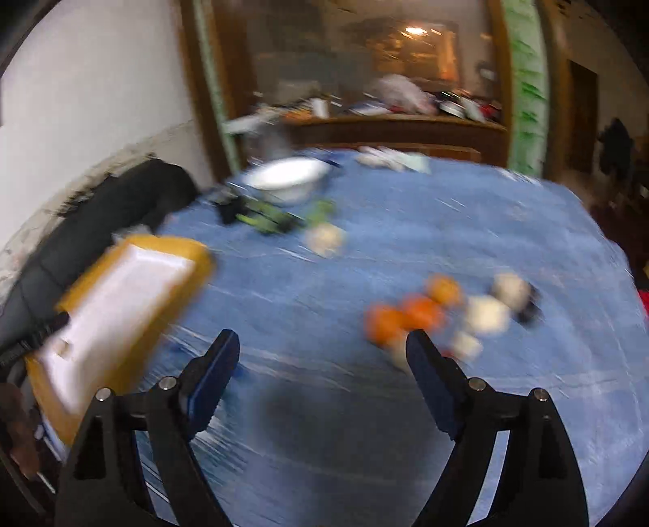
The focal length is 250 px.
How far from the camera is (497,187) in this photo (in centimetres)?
39.1

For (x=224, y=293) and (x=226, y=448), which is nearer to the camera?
(x=226, y=448)

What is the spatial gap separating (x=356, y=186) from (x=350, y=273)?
0.244 meters

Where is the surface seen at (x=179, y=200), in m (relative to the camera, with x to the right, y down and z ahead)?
(-0.722, -0.348, 1.100)

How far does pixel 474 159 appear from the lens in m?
0.726

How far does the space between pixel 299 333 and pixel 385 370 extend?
8.7 cm

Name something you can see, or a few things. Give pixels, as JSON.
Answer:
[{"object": "white bowl", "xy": [288, 176]}]

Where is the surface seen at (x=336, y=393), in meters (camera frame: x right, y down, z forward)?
(0.012, 0.099, 0.180)

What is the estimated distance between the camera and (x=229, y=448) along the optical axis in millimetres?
148

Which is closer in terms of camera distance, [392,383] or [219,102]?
[392,383]

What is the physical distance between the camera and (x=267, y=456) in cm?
14.3

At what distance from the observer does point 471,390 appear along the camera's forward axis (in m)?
0.065

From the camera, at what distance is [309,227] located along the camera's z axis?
14.30 inches

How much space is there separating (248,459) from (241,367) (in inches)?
3.42

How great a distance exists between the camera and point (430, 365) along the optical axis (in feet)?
0.269

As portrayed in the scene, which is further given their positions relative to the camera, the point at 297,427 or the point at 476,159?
the point at 476,159

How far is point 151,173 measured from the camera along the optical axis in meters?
0.952

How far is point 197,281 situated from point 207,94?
1363mm
